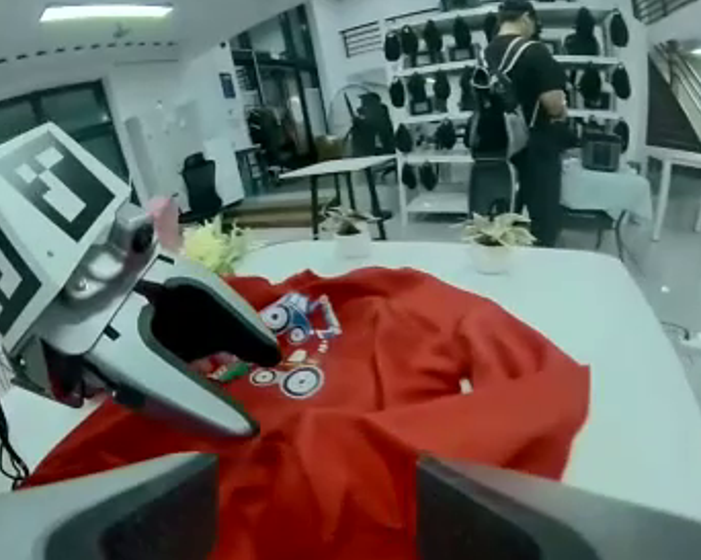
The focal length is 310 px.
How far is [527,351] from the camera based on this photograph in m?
0.255

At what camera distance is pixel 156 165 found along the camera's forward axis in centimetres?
339.9

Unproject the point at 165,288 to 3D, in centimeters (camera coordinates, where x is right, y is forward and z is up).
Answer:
(-11.7, 17.5, -0.4)

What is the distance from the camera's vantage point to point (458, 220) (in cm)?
309.7

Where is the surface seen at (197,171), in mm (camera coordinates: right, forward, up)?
(-1860, 3483, 1389)

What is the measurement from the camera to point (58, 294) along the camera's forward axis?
11.3 cm

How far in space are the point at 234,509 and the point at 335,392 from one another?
120 mm

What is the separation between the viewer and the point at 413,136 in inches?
111.85

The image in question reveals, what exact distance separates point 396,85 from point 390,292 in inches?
111.22

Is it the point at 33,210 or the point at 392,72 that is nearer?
the point at 33,210

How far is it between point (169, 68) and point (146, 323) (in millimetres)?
5367

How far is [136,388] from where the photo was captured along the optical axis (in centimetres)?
12.3

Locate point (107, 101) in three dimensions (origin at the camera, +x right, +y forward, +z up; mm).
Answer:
(-3176, 3153, 2516)

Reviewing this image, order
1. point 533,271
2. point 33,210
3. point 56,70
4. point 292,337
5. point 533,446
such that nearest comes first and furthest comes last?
point 33,210, point 533,446, point 292,337, point 533,271, point 56,70

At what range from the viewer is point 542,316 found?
1.082 feet

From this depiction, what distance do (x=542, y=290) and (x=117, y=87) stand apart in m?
4.955

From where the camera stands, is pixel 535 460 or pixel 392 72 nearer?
pixel 535 460

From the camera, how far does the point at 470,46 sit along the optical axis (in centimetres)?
225.1

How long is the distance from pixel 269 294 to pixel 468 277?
0.272 m

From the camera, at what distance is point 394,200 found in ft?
12.247

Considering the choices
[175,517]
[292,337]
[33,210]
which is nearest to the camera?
[175,517]

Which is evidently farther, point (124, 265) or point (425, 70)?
point (425, 70)

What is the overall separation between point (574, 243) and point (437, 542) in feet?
9.471
